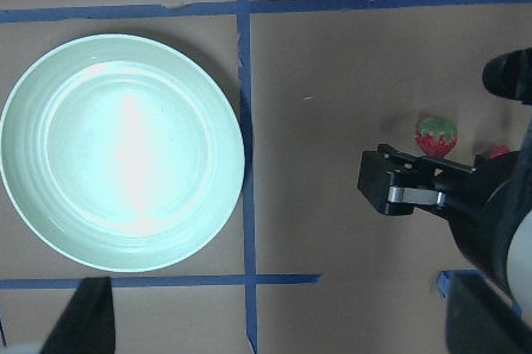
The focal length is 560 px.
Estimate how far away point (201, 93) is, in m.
0.441
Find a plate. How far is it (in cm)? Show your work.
Position in the image: (119, 144)
Edges: (120, 35), (120, 271)
Size in pixels = 271 - 35 = 236 px
True size ≈ 19.8 cm
Depth = focal length · true size / size in pixels = 560 · 19.8 / 236 = 47.0 cm
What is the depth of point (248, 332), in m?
0.515
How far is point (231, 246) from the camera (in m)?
0.491
